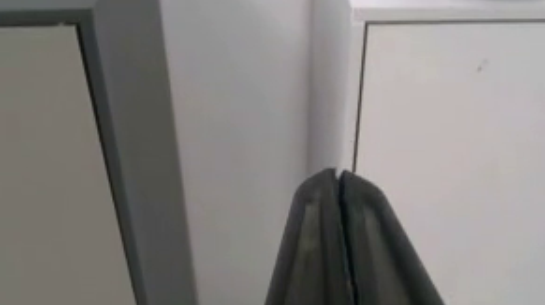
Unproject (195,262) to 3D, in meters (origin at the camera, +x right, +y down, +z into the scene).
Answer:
(-0.129, 0.188, 1.027)

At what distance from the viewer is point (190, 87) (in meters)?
0.846

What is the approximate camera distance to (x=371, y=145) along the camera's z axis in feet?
1.691

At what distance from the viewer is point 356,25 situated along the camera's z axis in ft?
1.569

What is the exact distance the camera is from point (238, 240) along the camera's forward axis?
3.311 feet

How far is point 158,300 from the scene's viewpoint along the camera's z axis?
0.657m

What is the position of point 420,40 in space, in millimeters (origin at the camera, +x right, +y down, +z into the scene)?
(114, -85, 477)

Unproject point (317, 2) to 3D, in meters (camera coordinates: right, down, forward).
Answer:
(0.052, -0.169, 0.718)

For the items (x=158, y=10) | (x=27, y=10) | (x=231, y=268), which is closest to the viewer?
(x=27, y=10)

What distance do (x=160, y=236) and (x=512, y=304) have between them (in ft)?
1.292

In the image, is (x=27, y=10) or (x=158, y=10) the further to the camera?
(x=158, y=10)

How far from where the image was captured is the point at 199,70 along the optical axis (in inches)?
32.78

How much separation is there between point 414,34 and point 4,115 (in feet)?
1.064

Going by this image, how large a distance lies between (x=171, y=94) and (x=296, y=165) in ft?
0.676

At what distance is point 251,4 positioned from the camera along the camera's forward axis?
790 millimetres

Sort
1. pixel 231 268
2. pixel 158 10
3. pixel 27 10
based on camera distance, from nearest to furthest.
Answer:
1. pixel 27 10
2. pixel 158 10
3. pixel 231 268

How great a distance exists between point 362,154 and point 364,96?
0.052 m

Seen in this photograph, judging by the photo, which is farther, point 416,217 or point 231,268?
point 231,268

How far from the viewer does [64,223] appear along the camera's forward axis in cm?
54.6

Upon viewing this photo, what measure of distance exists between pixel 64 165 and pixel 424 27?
1.016ft

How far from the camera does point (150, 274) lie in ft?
2.067

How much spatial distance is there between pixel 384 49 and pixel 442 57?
0.152ft
